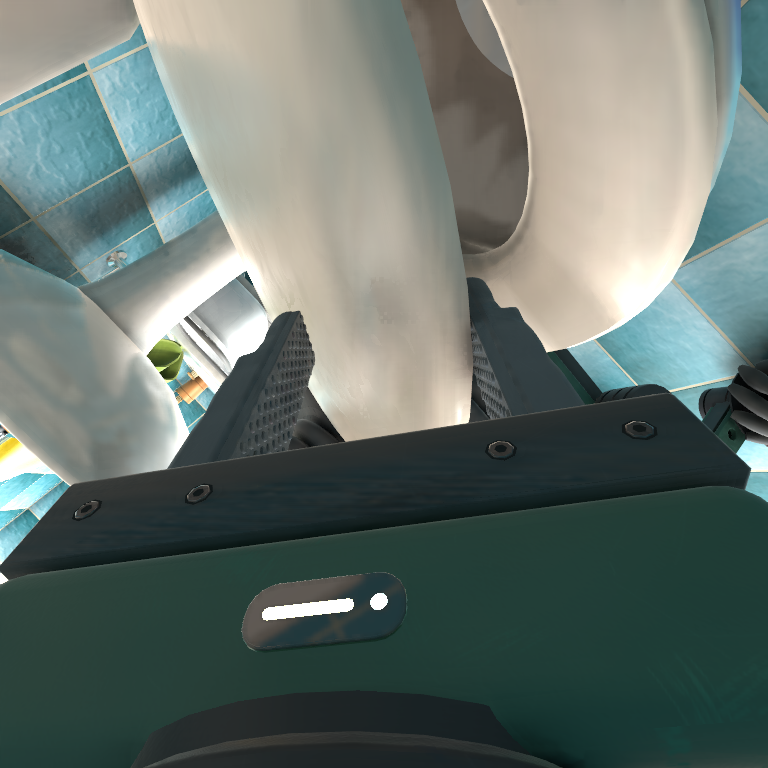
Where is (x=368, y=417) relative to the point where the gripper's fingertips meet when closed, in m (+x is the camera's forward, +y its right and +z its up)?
(0.056, -0.008, -0.044)

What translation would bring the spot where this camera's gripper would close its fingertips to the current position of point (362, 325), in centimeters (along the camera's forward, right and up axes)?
(0.2, -0.8, -0.1)

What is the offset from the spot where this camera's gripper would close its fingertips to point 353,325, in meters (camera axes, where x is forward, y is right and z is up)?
(0.012, -0.013, 0.000)

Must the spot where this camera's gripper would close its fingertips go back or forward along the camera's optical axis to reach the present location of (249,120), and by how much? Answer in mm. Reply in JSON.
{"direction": "forward", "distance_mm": 22}

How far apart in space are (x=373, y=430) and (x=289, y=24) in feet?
0.575

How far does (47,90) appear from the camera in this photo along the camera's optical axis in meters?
0.629

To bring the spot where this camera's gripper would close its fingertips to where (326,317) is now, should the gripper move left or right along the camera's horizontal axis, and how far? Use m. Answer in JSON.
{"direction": "left", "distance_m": 0.029}

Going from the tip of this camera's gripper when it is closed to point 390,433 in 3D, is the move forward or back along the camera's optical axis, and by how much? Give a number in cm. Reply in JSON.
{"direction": "forward", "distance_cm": 3.3}

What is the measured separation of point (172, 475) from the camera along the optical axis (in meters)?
0.080

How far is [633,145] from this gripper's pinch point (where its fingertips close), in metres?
0.138

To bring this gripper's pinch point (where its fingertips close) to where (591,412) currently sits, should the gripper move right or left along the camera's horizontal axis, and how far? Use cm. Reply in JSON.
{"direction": "right", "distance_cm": 3.5}

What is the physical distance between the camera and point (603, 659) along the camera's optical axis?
4.1cm

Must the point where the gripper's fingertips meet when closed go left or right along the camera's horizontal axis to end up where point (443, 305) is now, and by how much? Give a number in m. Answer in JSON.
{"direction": "right", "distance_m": 0.019}

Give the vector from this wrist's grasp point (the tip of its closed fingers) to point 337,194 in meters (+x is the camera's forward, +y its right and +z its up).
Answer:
(-0.030, -0.015, 0.041)

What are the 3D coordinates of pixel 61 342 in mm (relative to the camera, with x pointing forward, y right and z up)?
(651, -478, 62)

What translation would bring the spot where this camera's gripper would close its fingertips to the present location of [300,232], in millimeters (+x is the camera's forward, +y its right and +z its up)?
(23, -39, 46)

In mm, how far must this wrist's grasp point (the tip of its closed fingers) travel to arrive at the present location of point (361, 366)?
34

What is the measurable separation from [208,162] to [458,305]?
30.8 centimetres

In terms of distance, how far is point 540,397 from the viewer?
9.6 cm

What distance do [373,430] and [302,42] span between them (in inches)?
6.71
